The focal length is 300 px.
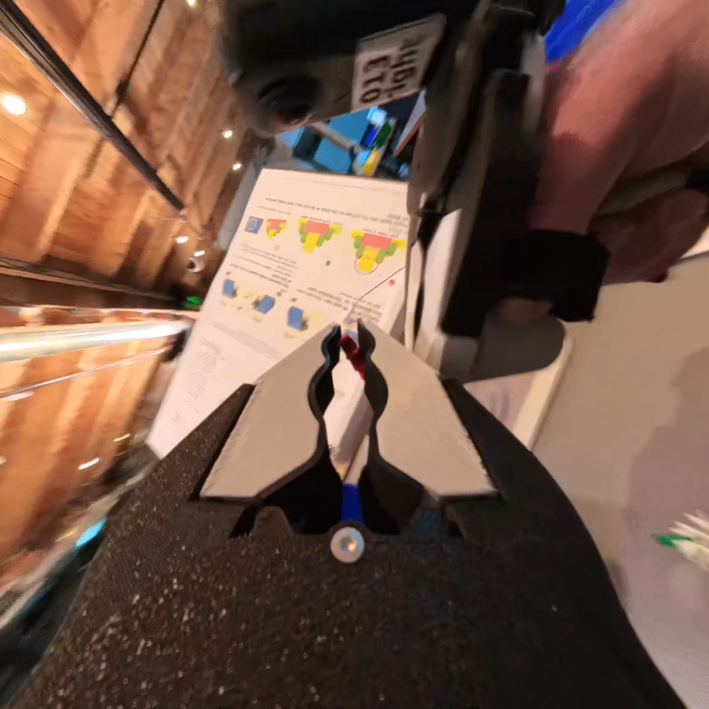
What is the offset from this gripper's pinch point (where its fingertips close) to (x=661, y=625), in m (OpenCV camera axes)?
(0.181, 0.175, 0.023)

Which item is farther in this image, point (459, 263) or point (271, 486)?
point (459, 263)

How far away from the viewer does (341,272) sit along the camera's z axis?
33.5 centimetres

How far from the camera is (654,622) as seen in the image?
178 millimetres

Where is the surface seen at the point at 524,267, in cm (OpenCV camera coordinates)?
(5.2, -2.7, 9.1)

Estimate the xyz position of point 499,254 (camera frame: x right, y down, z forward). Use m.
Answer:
(0.043, -0.030, 0.089)

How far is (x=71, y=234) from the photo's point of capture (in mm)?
3293

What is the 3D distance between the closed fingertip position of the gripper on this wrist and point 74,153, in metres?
3.862

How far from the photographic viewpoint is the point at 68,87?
2.111 metres

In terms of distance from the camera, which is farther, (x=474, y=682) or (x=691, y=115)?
(x=691, y=115)

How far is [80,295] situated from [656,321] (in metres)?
4.266

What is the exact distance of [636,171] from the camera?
9.5cm

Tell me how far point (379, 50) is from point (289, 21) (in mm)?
31

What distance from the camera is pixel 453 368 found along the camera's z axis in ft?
0.357

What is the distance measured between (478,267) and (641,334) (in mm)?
254

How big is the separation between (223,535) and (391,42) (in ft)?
0.494

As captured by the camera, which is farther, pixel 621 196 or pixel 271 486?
pixel 621 196

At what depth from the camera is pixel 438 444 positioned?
0.074 meters

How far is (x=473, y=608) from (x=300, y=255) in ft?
1.210

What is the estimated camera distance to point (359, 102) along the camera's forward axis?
0.126 m

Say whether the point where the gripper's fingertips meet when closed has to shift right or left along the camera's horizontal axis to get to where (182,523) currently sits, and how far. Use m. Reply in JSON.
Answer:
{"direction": "left", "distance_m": 0.034}

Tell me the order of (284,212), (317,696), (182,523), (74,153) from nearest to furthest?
(317,696) → (182,523) → (284,212) → (74,153)

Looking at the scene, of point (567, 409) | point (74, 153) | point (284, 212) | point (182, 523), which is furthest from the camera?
point (74, 153)

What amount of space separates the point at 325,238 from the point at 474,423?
0.321 metres

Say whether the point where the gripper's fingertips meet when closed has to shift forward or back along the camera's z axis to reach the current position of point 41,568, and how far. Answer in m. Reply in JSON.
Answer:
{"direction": "forward", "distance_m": 4.169}

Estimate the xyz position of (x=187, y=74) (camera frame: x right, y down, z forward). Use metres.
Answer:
(-2.115, -3.541, 3.766)

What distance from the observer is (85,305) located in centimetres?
307.9
